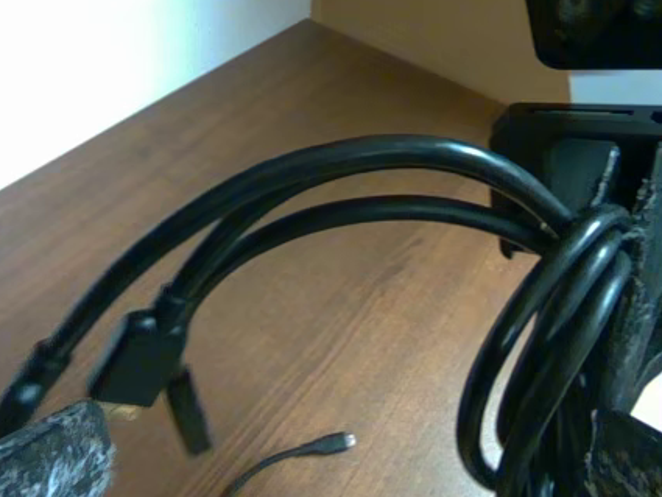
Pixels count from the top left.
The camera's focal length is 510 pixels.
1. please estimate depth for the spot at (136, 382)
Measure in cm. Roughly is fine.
About 11 centimetres.
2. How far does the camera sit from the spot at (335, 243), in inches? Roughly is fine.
About 23 inches.
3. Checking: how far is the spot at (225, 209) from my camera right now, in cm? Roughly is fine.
About 10 centimetres.
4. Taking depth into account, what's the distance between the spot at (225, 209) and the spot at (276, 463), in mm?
About 374 millimetres.
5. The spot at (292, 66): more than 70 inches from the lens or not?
No.
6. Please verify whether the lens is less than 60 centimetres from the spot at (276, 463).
Yes.
